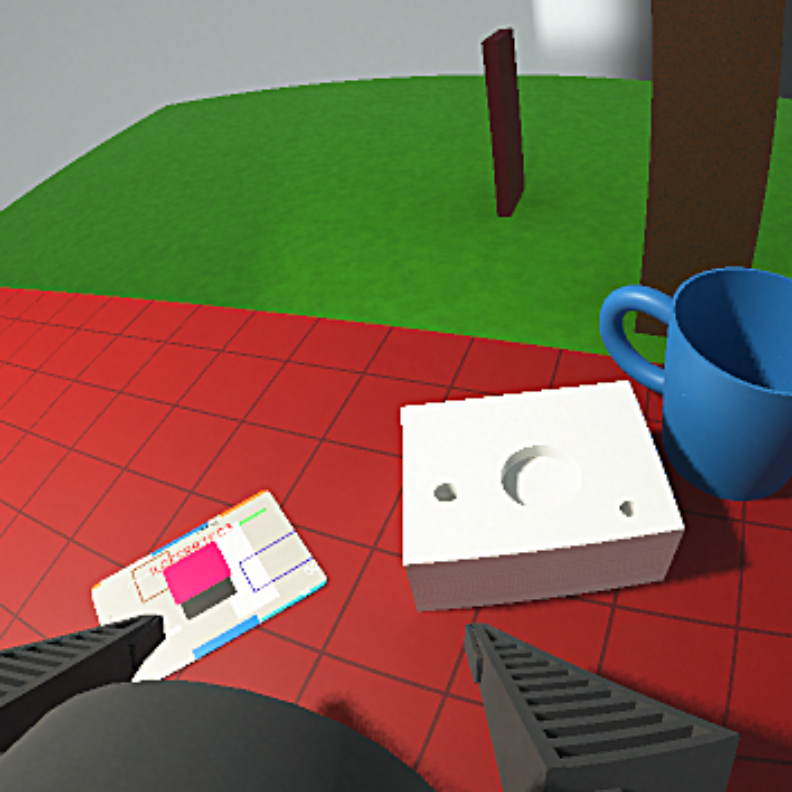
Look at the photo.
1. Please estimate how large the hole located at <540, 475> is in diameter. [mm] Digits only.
26
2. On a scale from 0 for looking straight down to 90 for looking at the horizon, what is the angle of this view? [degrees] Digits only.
47
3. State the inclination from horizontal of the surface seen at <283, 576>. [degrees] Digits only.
0
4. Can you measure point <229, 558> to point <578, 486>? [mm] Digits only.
130
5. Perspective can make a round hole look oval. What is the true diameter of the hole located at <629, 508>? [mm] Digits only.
6
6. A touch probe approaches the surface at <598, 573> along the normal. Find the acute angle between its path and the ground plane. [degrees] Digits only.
0
